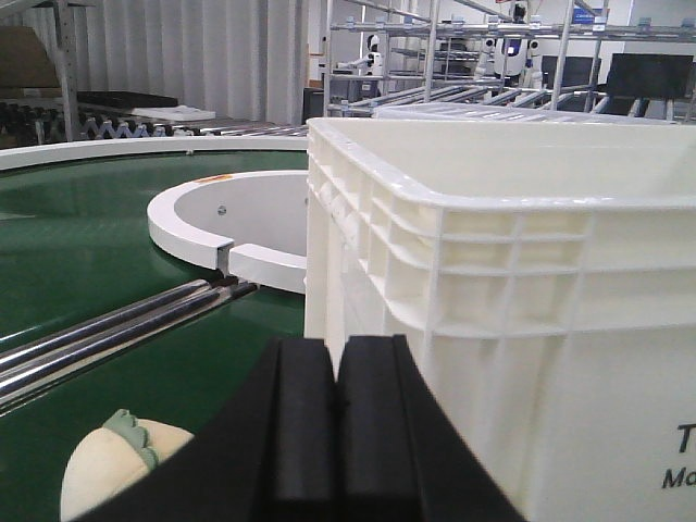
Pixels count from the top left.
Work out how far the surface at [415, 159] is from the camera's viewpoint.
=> 45.7cm
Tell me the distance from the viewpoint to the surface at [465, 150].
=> 46.3cm
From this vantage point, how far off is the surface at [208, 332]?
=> 55.4cm
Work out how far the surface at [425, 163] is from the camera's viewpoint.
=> 45.9cm
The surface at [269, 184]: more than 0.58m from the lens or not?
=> yes
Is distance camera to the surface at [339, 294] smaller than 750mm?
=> yes
